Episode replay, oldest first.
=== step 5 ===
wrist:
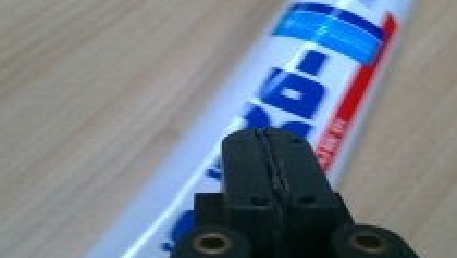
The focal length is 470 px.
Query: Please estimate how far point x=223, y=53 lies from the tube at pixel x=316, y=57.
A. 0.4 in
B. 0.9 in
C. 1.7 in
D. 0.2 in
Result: C.
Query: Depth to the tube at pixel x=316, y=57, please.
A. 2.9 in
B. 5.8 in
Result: B.
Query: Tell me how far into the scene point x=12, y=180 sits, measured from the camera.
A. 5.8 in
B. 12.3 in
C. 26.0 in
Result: A.
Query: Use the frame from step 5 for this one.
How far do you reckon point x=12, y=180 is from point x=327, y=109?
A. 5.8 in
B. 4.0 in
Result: B.
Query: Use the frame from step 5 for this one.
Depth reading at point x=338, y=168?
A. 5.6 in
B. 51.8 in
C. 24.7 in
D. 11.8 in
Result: A.
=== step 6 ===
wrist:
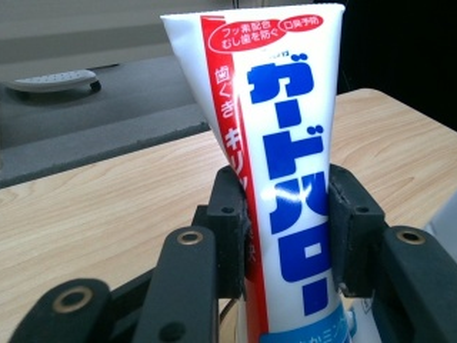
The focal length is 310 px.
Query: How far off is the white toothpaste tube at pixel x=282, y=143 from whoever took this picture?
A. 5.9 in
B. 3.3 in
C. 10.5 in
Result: B.
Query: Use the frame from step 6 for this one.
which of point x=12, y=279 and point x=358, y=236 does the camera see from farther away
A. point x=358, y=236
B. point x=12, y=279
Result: B.
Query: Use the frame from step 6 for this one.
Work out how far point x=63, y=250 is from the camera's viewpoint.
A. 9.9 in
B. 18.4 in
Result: A.
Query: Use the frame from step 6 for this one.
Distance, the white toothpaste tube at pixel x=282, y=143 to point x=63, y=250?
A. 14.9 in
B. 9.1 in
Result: B.
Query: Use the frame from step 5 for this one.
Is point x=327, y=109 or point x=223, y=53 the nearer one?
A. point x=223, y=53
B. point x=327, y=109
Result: B.
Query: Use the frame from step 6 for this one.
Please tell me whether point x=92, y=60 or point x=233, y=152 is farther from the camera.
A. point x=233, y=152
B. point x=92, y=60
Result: B.
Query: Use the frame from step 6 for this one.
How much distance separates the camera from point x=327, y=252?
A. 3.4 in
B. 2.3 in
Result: A.
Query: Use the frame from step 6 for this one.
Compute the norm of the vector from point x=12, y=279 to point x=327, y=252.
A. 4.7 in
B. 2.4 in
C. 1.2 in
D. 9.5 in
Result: D.
